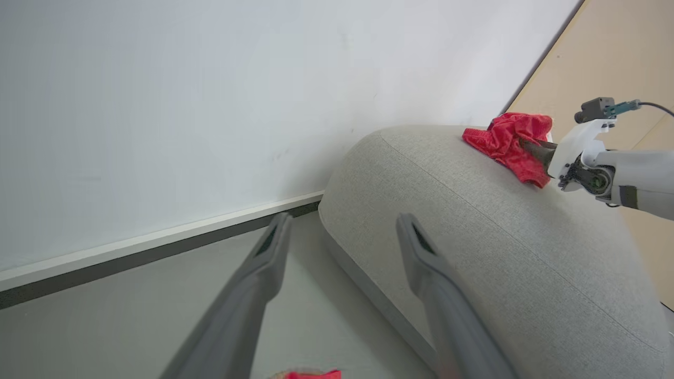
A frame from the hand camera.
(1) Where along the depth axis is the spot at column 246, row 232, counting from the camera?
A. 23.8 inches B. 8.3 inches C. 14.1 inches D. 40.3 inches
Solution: A
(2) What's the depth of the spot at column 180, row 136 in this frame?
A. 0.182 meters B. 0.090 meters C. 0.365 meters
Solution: C
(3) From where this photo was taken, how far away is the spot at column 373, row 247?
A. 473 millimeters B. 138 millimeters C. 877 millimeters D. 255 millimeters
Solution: A
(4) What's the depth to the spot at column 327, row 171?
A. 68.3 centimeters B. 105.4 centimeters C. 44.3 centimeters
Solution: A
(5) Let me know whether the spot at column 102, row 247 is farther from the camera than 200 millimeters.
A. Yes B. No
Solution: A
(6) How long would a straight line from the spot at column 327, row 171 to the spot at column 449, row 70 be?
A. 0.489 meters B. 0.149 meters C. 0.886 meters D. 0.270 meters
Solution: A
